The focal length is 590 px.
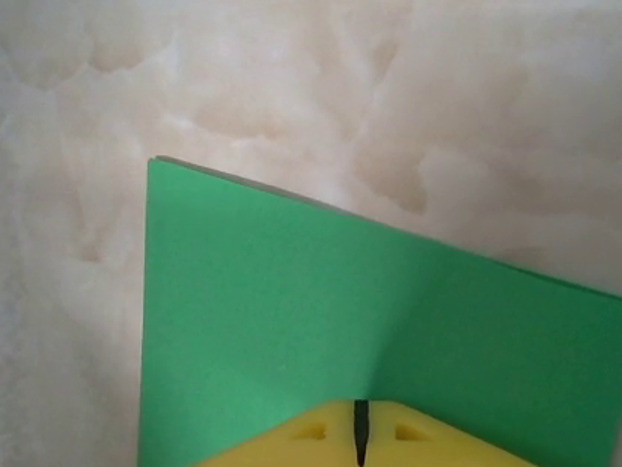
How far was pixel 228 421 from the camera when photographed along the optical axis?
120mm

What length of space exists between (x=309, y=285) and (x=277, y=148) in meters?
0.02

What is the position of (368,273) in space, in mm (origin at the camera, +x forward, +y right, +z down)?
(93, 9, 6)

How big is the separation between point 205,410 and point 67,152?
0.07 meters

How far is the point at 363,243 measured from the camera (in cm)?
9.3

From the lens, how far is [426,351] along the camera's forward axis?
0.289ft

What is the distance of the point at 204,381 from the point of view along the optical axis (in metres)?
0.12

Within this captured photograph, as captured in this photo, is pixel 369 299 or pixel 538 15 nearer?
pixel 538 15

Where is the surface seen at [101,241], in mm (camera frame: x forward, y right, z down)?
(140, -48, 2)

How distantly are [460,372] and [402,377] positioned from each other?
10 millimetres

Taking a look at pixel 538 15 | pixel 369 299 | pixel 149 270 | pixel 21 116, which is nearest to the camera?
pixel 538 15

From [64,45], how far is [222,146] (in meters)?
0.06

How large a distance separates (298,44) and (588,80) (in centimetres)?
4.6

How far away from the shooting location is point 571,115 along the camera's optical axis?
0.07m

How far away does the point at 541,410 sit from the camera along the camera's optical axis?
7.8cm

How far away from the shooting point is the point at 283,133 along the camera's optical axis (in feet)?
0.33

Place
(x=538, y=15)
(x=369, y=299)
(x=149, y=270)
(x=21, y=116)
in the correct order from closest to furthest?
(x=538, y=15), (x=369, y=299), (x=149, y=270), (x=21, y=116)

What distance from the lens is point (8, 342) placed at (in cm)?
17.9

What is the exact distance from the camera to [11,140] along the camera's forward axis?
0.16m

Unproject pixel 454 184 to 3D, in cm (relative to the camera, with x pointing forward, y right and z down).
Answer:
(8.1, 2.0, -0.7)

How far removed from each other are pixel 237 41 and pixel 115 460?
0.11m

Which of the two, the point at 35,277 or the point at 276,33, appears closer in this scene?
the point at 276,33

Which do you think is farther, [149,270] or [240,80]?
[149,270]
